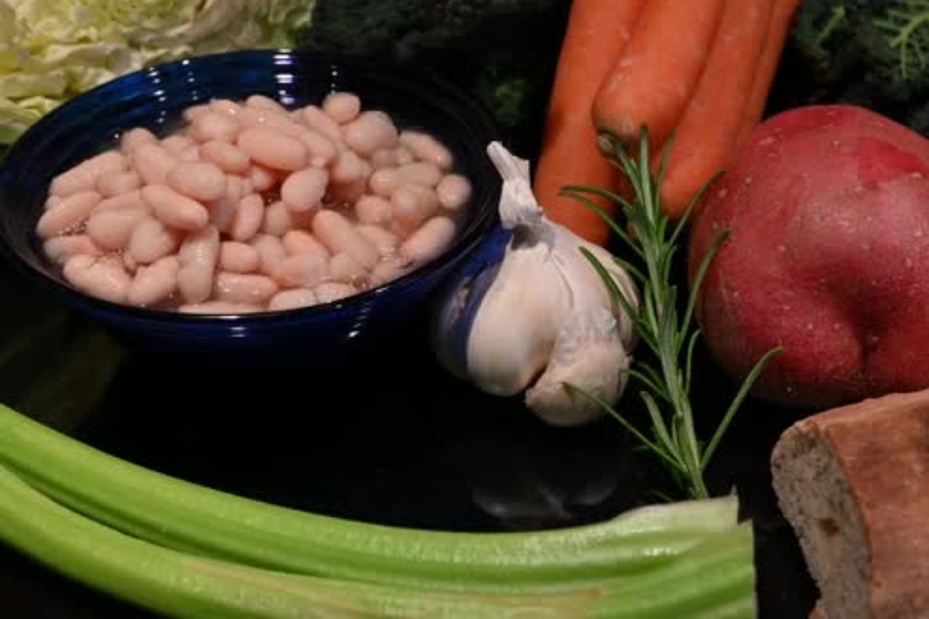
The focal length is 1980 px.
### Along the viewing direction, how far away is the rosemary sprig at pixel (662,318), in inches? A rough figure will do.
19 inches

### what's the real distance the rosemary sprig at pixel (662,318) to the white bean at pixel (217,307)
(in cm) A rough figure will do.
11 centimeters

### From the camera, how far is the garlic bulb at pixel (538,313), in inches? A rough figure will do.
19 inches

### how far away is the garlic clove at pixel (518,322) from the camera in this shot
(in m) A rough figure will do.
0.49 meters

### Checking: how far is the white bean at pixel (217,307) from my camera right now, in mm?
466 millimeters

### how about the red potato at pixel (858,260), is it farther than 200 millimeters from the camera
yep

